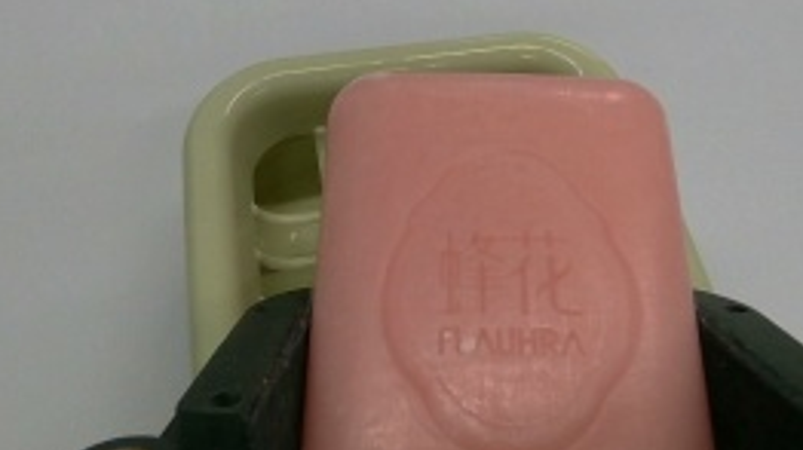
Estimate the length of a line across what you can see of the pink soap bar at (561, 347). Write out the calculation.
Actual span: about 4.4 cm
Endpoints: (311, 347), (697, 347)
Span in the image = 697 - 311 = 386 px
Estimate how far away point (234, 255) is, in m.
0.111
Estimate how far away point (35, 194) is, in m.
0.149
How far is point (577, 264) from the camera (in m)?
0.073
